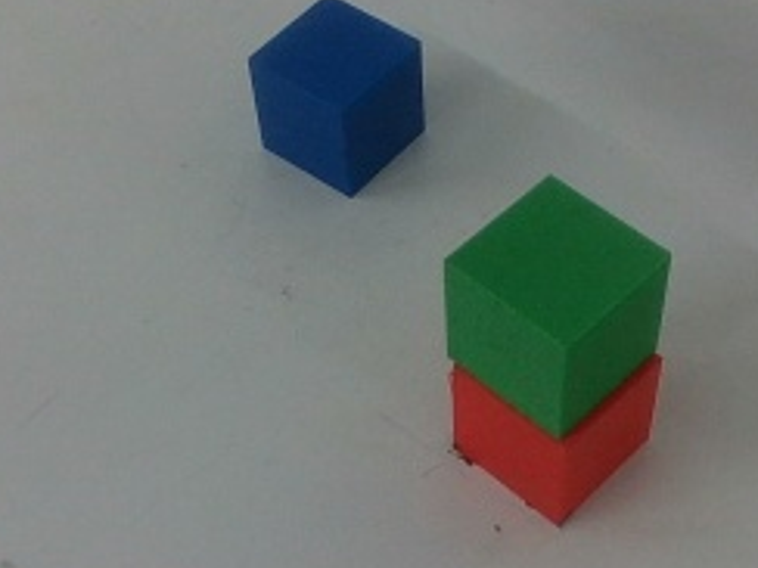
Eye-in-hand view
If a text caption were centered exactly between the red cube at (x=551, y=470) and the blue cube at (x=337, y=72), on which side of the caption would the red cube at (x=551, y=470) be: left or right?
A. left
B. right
B
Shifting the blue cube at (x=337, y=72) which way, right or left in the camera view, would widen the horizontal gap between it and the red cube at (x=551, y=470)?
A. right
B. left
B
